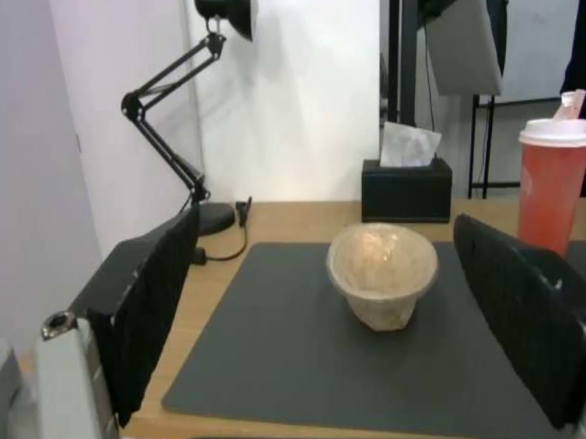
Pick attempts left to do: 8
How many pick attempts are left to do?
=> There are 8 pick attempts left to do.
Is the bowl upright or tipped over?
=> Upright
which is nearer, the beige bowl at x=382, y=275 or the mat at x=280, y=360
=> the mat
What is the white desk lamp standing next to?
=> The desk lamp is black, not white, and it stands next to a white wall or panel.
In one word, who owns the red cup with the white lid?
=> Unknown
